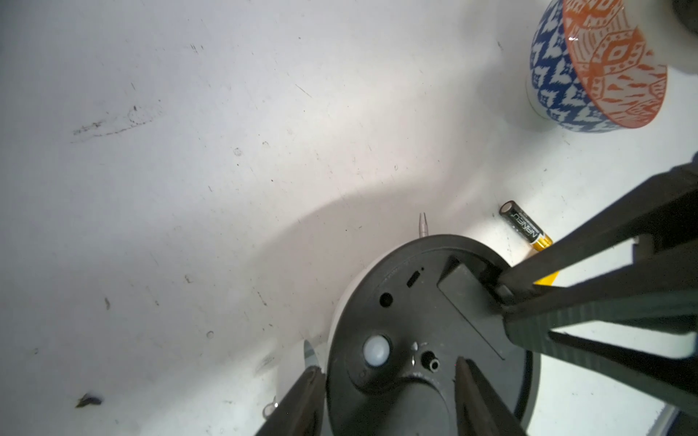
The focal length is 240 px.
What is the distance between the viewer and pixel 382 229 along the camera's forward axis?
165 millimetres

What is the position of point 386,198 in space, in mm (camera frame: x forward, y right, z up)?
(168, 21, 16)

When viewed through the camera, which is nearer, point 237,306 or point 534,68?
point 237,306

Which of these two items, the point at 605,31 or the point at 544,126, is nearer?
the point at 605,31

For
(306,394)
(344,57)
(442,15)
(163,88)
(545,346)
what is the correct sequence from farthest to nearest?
(442,15) → (344,57) → (163,88) → (545,346) → (306,394)

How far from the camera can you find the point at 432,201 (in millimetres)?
179

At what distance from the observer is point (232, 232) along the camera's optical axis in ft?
0.45

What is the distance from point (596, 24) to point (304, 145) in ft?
0.62

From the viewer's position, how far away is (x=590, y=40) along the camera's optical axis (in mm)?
149

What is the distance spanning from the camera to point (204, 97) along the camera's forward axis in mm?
140

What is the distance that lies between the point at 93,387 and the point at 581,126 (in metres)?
0.32

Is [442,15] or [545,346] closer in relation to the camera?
[545,346]

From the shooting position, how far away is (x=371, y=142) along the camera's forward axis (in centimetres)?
16.8

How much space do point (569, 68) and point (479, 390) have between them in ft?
0.63

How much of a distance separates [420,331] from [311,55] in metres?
0.17

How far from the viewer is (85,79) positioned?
0.12m

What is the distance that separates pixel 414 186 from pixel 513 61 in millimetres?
148

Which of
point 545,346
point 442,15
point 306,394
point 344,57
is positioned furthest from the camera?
point 442,15

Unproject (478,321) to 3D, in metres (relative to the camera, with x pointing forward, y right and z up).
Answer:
(0.123, 0.062, -0.046)

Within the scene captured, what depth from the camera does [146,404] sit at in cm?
12.0

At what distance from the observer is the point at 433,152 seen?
7.18 inches

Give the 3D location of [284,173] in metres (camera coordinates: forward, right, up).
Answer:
(0.149, -0.044, 0.028)

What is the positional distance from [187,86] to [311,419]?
0.17m
